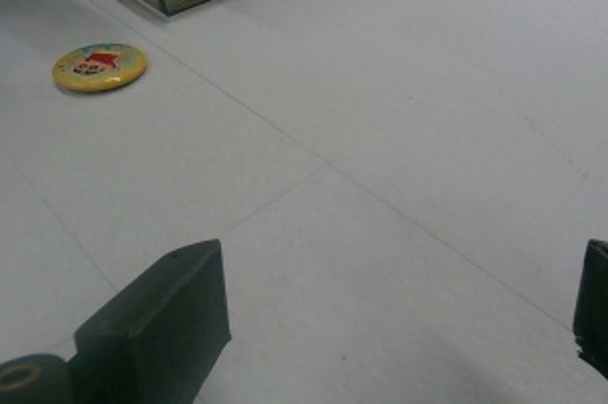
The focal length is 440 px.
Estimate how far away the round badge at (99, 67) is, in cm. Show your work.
True size ~ 4.4 cm
Opposite edges: (52, 67), (144, 67)
Size in the image = 144 - 52 = 92 px
Distance from the camera = focal length * true size / size in the image = 440 * 4.4 / 92 = 21.0 cm
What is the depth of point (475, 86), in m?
0.22
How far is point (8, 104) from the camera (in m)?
0.21
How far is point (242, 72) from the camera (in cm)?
22.4
